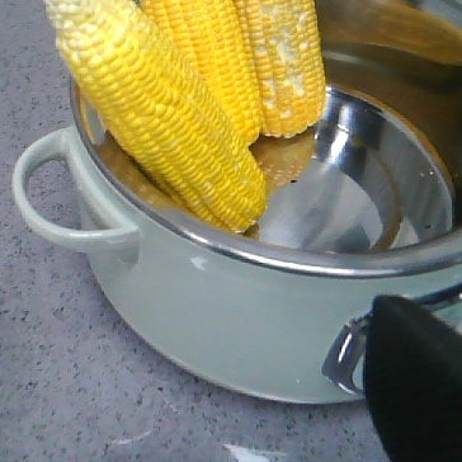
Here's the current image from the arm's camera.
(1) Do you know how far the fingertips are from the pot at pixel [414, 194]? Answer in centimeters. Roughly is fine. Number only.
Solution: 29
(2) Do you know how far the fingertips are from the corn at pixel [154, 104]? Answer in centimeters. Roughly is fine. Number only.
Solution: 15
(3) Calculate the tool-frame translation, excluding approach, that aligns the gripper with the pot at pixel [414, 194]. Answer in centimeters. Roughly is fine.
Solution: 15 to the right; 7 down
